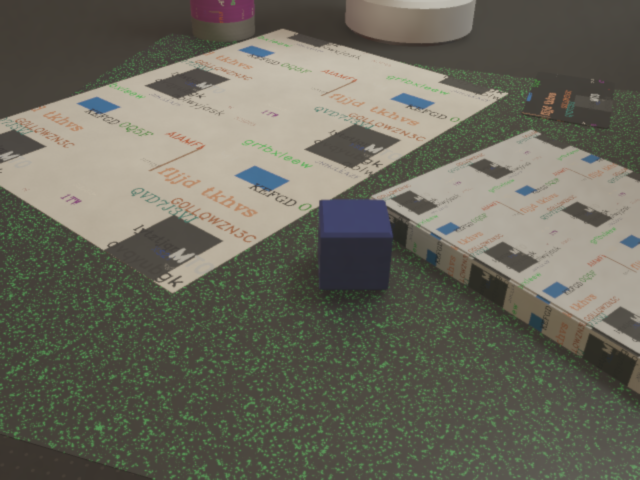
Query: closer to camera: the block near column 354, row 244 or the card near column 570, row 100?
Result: the block
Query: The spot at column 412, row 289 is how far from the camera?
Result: approx. 29 centimeters
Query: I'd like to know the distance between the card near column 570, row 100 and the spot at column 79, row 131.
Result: approx. 32 centimeters
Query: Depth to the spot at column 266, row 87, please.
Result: approx. 48 centimeters
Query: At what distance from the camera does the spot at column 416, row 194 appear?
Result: approx. 33 centimeters
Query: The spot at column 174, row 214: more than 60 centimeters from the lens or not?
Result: no
